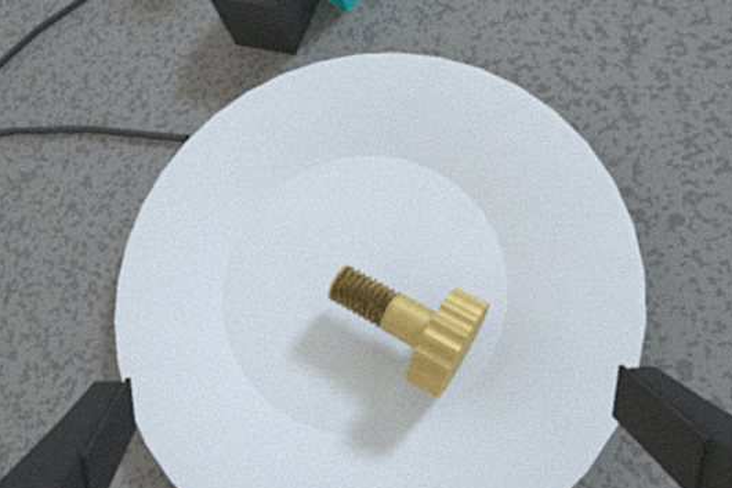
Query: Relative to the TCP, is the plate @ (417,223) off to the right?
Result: yes
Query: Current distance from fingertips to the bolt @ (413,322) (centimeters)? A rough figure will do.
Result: It measures 11 cm.
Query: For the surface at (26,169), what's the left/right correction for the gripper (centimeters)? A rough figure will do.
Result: Around 16 cm left.
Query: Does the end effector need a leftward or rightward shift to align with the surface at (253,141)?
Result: I'm going with left.
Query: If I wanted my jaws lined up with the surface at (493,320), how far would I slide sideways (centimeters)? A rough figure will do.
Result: Around 6 cm right.
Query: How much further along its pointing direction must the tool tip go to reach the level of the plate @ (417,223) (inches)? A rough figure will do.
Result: About 6 in, forward only.
